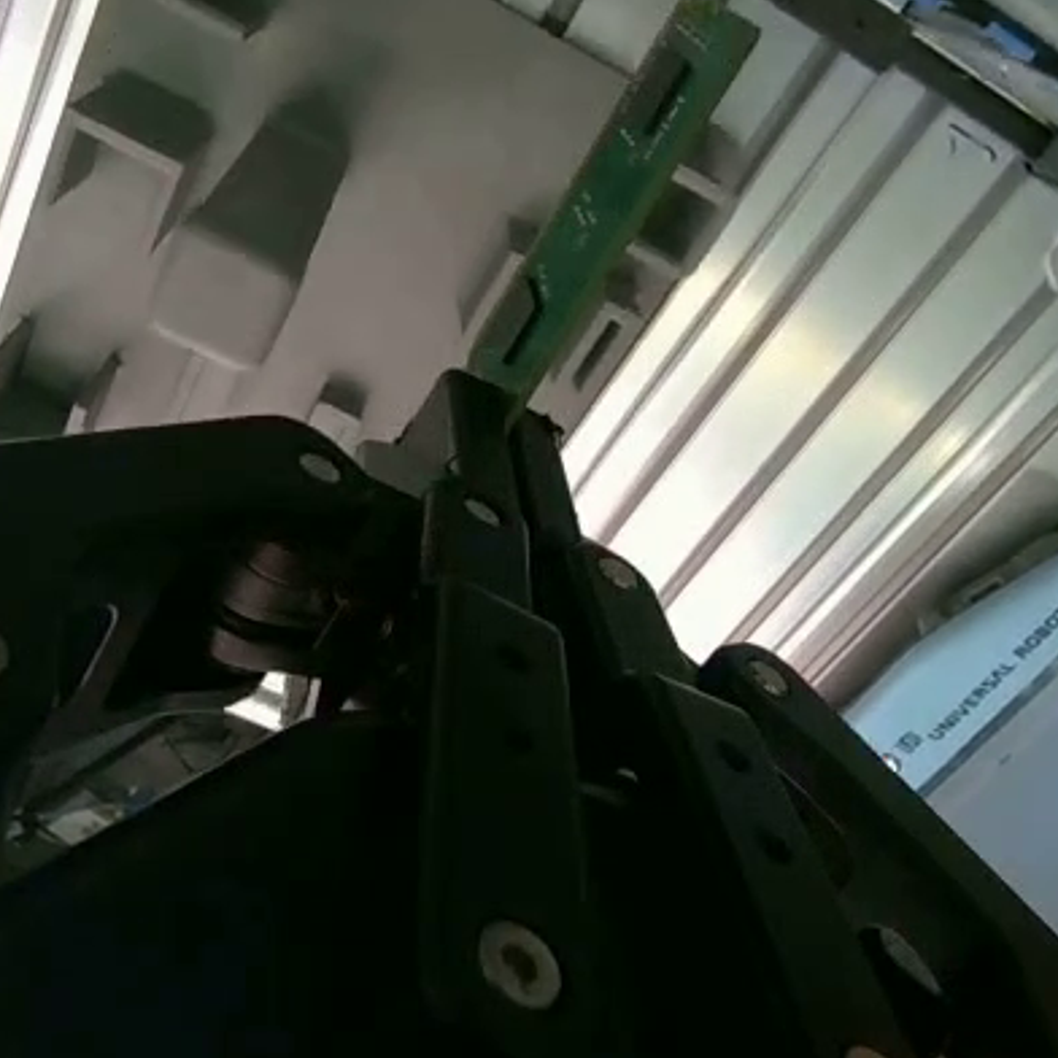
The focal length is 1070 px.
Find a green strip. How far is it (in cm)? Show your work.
Position in the image: (703, 47)
Edges: (501, 384), (726, 12)
Span in the image = sqrt((726 - 501)^2 + (384 - 12)^2) = 435 px
Actual span ≈ 6.4 cm
Depth = focal length * actual span / span in the image = 1070 * 6.4 / 435 = 15.7 cm
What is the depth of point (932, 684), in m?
0.419
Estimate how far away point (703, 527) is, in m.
0.431
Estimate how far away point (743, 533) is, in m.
0.432
